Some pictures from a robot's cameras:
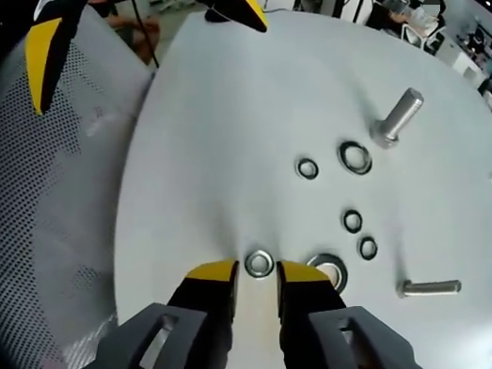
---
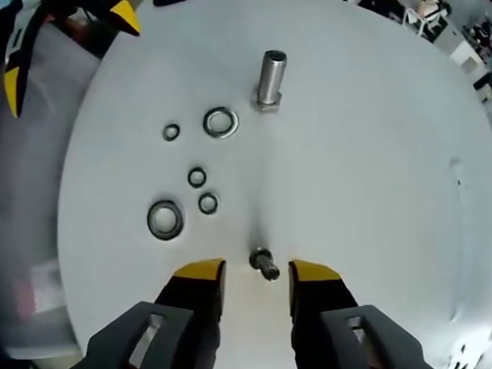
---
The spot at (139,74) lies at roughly 20.1 cm from the camera.
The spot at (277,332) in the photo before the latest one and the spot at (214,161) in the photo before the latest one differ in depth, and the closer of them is the spot at (277,332) in the photo before the latest one.
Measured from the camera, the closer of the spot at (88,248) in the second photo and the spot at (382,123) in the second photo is the spot at (88,248) in the second photo.
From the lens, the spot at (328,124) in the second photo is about 19.2 cm away.
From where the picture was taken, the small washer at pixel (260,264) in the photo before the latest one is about 12.5 cm away.
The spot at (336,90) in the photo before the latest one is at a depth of 19.3 cm.
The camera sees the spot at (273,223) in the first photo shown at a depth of 13.6 cm.
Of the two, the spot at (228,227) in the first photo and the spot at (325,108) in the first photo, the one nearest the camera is the spot at (228,227) in the first photo.
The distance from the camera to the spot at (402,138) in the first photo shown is 16.9 cm.
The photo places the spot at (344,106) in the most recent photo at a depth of 20.0 cm.
